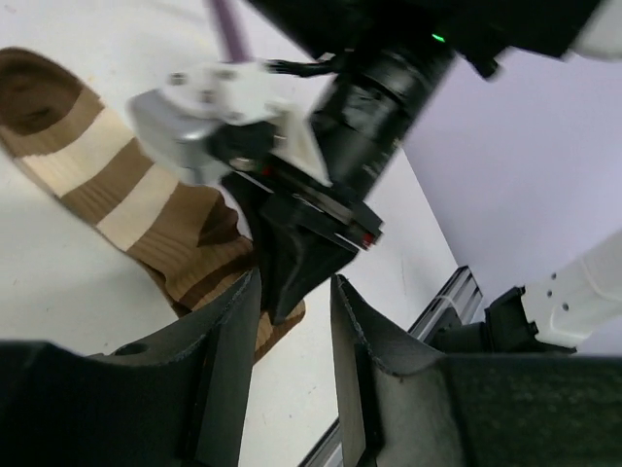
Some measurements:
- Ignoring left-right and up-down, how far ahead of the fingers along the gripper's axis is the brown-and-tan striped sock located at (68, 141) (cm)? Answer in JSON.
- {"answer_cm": 11.2}
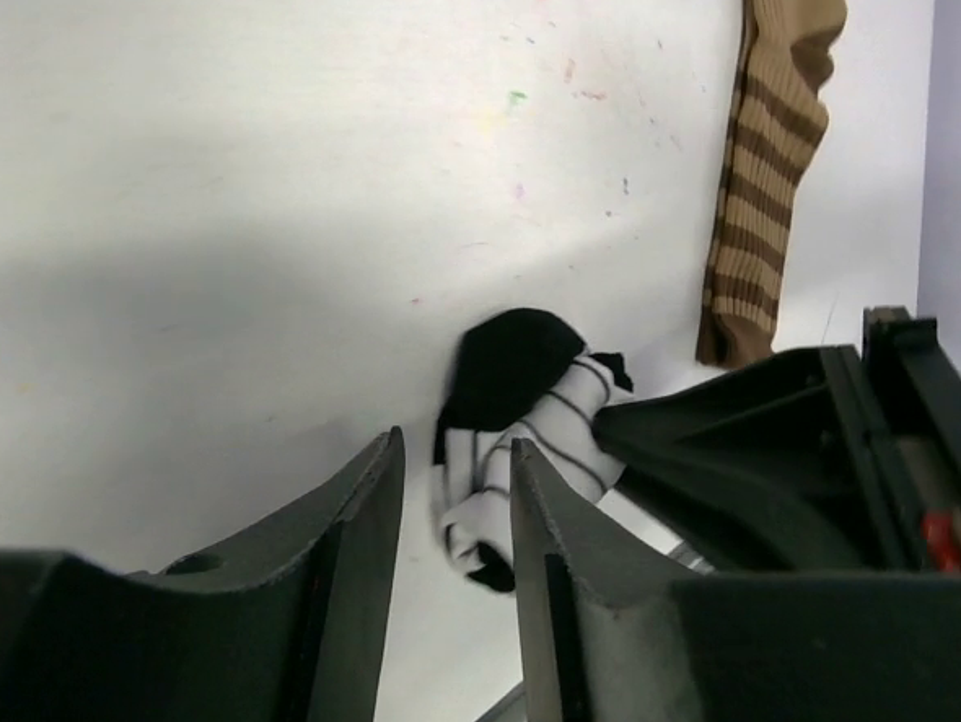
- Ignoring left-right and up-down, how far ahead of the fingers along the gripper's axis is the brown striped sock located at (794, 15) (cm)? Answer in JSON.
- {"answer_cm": 26.7}
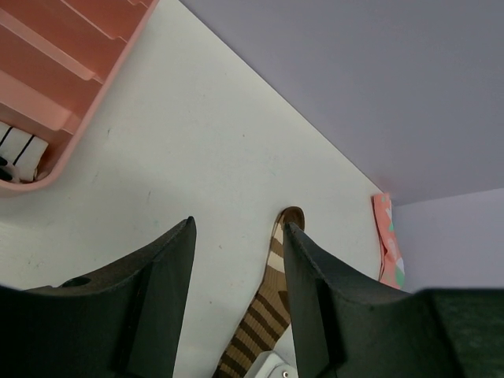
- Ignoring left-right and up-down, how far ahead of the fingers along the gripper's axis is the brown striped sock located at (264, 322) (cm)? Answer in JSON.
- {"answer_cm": 6.2}
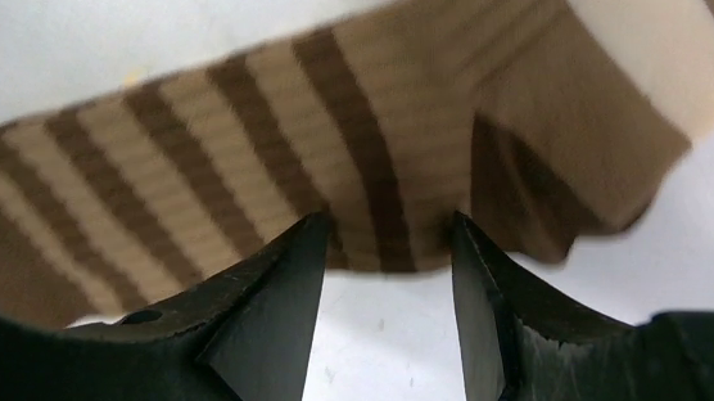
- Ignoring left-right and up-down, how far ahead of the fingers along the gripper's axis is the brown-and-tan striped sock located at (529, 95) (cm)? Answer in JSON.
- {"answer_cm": 1.2}
